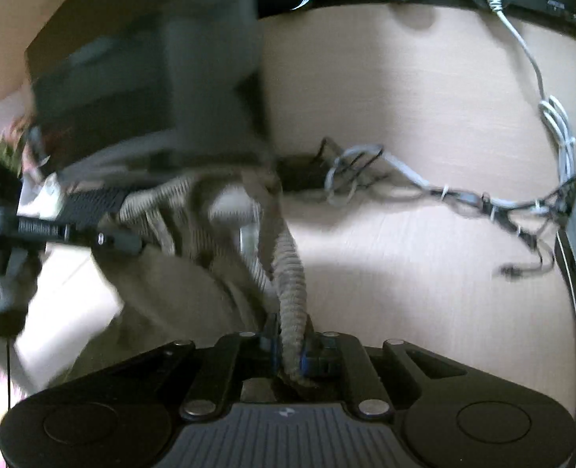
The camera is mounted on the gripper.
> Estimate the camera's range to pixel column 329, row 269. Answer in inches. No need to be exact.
Estimated at 13 in.
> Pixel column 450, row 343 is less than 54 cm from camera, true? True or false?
True
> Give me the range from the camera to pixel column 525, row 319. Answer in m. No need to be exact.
Approximately 0.22 m.
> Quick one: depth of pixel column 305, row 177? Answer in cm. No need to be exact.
That's 45 cm.
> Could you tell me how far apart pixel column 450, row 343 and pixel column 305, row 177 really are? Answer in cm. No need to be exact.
My estimate is 31 cm.
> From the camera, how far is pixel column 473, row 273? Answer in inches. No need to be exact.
11 in from the camera.
